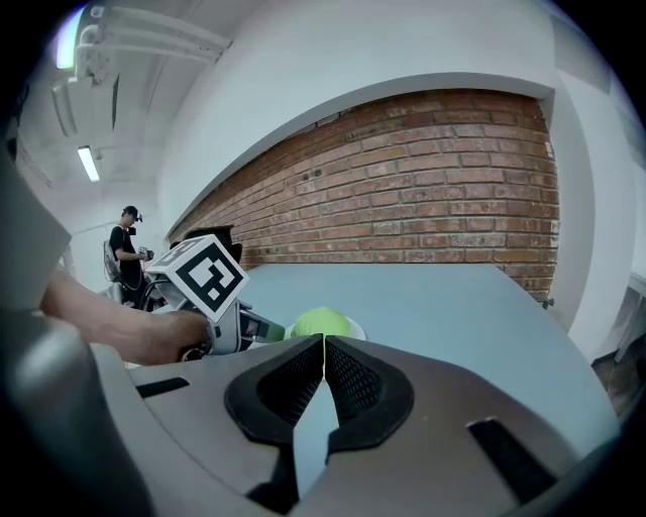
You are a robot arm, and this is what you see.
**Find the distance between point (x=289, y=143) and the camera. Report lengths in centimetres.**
65.8 centimeters.

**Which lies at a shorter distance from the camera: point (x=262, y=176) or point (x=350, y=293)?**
Point (x=350, y=293).

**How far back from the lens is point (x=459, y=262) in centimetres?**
45.9 centimeters.

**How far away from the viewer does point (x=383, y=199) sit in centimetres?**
54.6 centimeters.

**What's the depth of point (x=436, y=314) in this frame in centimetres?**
26.2 centimeters.

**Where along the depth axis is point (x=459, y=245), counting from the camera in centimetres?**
44.8 centimeters.

